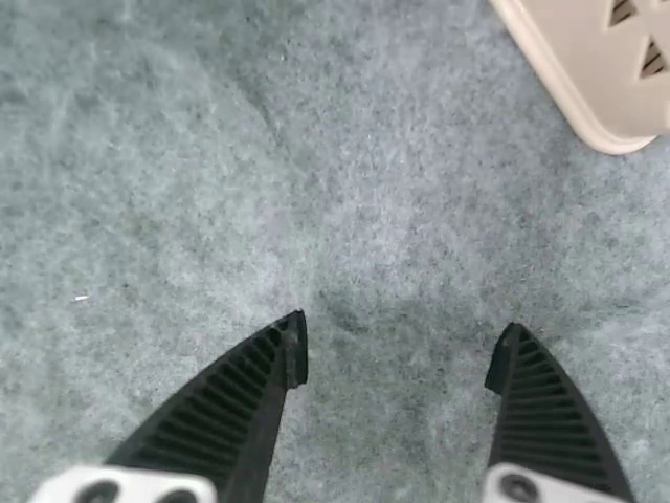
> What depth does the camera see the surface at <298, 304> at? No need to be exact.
139 millimetres
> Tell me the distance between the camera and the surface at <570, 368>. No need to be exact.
157 millimetres
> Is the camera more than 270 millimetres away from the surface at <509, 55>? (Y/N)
N
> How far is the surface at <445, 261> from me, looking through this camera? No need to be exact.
147 millimetres
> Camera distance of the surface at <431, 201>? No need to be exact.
145 millimetres
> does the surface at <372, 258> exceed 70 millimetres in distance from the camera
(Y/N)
Y
